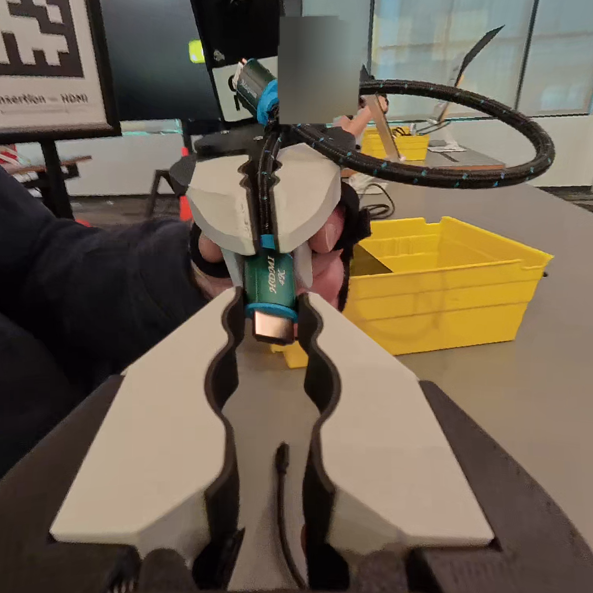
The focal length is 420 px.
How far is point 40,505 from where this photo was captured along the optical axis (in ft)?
0.20

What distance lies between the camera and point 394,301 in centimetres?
43.4

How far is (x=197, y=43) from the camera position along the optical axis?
134.67 inches

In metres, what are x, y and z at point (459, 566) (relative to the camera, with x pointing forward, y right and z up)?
(0.058, 0.023, -0.039)

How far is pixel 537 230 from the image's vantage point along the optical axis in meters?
0.97

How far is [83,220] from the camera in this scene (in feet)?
13.69

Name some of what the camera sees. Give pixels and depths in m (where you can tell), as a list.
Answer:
- black-framed sign [7, 12]: 0.633 m
- green plug [268, 284]: 0.143 m
- smooth grey table [585, 432]: 0.357 m
- HDMI cable [543, 149]

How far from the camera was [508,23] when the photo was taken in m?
4.53

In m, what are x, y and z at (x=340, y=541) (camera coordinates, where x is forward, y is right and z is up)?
(0.069, 0.007, -0.042)

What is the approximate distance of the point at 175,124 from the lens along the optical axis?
14.740 feet

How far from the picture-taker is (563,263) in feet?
2.49
